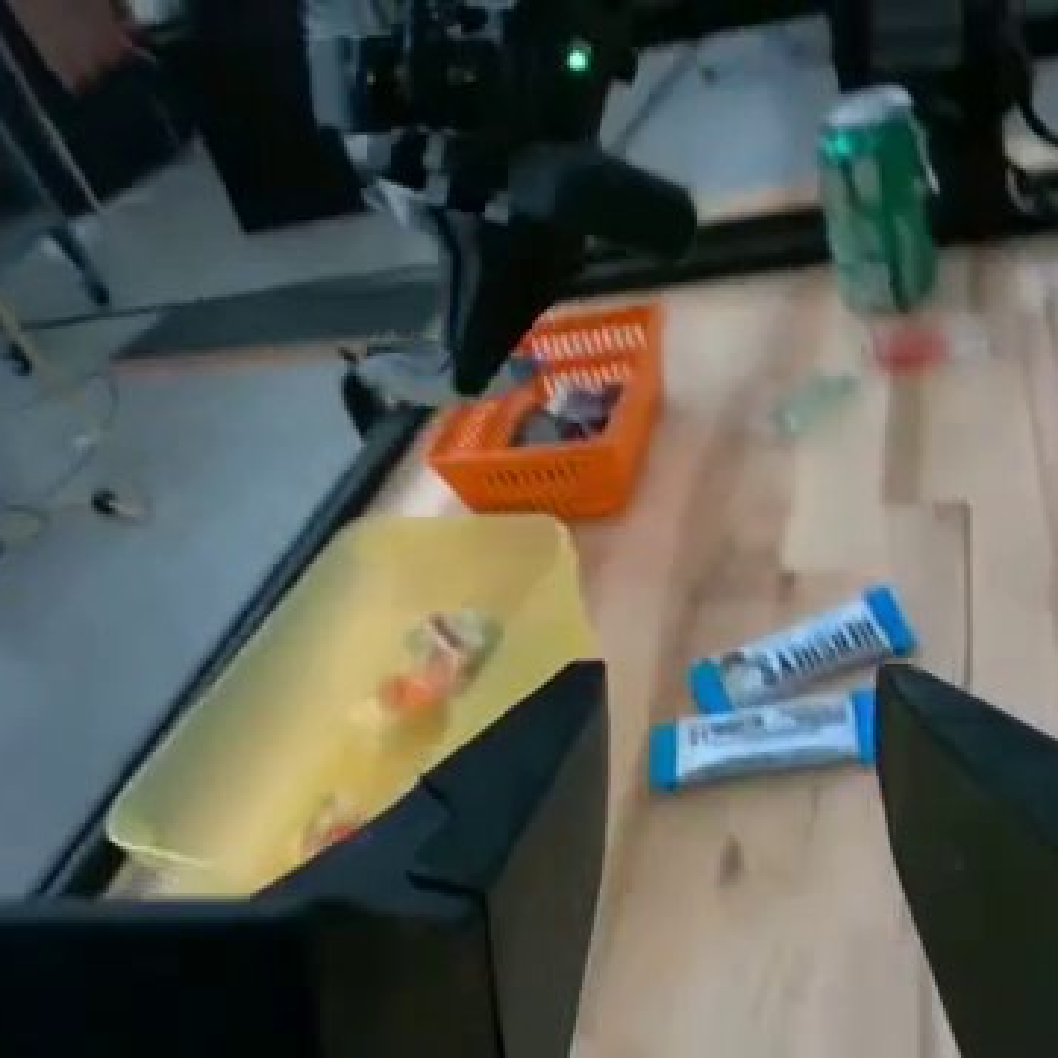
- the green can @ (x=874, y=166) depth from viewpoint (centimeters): 55.0
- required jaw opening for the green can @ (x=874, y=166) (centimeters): 5.9
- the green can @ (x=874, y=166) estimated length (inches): 5.1
